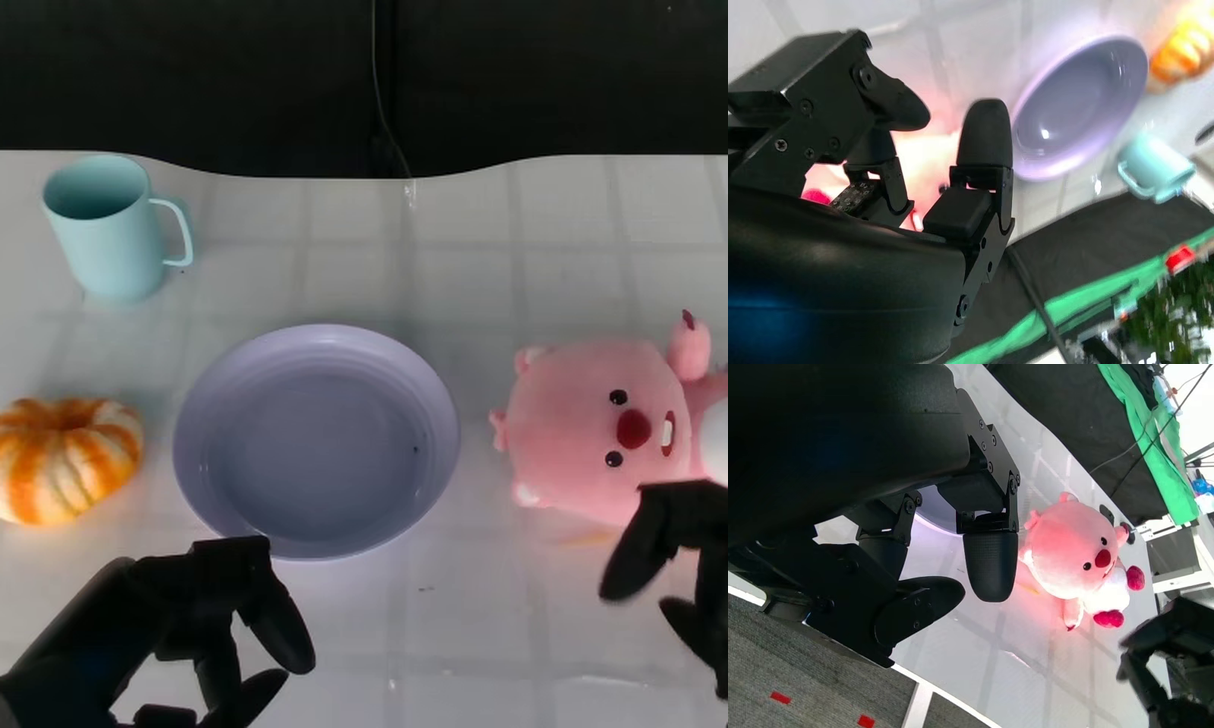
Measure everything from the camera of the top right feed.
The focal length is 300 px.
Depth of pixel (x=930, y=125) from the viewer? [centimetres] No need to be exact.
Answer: ~29 cm
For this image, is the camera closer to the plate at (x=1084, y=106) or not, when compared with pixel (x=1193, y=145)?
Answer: yes
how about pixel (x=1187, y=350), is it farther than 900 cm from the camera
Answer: no
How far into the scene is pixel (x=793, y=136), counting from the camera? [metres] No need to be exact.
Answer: ~0.07 m
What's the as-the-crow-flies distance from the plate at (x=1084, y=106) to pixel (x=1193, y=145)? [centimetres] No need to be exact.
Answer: ~42 cm
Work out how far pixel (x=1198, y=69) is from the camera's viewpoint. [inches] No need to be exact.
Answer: ~14 in
